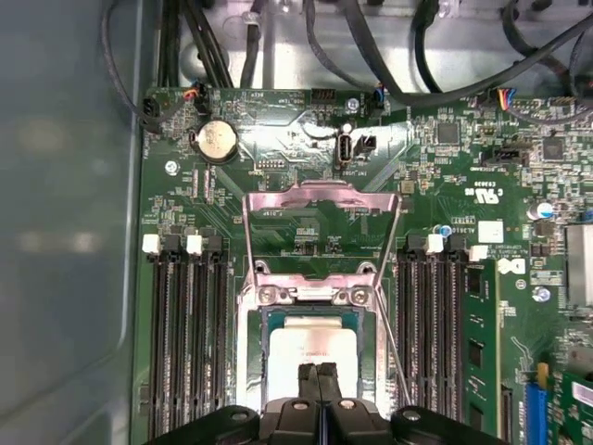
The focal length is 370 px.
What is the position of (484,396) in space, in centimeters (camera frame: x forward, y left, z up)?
(16.6, -8.6, -7.7)

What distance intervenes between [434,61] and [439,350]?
0.16 meters

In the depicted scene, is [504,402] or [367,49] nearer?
[367,49]

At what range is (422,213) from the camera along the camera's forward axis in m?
0.20

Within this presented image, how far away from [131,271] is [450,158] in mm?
177

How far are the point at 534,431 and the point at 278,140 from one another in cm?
19.9

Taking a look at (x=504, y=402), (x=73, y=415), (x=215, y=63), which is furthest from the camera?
(x=215, y=63)

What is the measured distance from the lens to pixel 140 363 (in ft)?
0.60

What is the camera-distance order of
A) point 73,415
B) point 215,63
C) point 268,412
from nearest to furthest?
point 268,412 < point 73,415 < point 215,63

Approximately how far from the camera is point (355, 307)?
0.18 meters

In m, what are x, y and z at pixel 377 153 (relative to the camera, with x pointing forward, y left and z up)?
(0.196, -0.044, 0.040)

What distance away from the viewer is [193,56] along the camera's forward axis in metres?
0.21

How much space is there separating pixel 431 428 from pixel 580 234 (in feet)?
0.49

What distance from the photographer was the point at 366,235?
0.19 metres

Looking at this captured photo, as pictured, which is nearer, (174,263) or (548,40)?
(174,263)

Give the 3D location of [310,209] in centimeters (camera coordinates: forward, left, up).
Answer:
(19.2, -0.8, 1.0)

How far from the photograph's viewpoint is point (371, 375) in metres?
0.19

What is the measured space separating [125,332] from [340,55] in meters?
0.19

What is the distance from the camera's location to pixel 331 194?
139mm

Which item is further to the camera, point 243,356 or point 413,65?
point 413,65

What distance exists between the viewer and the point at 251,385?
185 millimetres

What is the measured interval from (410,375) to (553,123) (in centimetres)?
15.6

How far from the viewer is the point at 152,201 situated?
191 mm
